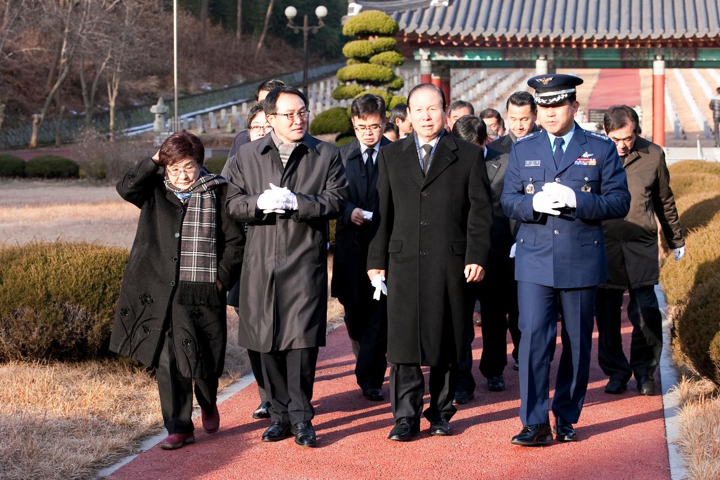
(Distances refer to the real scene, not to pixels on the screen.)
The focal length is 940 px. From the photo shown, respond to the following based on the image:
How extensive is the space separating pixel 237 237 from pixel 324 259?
49 cm

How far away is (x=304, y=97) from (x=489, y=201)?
116cm

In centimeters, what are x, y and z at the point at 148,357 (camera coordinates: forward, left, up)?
(486, 109, -60)

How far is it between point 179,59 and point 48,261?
5095 centimetres

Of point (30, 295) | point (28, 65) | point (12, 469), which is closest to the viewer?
point (12, 469)

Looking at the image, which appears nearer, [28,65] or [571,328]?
[571,328]

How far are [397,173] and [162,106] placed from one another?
36905 mm

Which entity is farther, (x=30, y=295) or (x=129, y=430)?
(x=30, y=295)

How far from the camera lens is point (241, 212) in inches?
192

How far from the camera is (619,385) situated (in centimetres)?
609

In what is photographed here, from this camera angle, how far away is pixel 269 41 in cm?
6612

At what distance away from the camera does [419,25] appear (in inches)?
744

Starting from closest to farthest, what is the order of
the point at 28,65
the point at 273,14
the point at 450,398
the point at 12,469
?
the point at 12,469 < the point at 450,398 < the point at 28,65 < the point at 273,14

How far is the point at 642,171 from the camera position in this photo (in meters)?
6.08

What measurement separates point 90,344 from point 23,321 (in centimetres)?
46

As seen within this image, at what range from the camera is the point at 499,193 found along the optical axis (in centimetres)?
634

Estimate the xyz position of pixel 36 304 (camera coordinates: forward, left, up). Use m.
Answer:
(6.28, 2.16, -0.43)

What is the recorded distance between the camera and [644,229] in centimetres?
604

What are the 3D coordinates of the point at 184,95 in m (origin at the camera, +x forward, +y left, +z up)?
(50.72, 9.43, 7.75)

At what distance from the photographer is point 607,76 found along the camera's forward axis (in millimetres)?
61250

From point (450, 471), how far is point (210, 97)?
4908 cm

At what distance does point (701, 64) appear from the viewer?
19.9 metres

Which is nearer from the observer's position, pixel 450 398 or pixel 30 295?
pixel 450 398
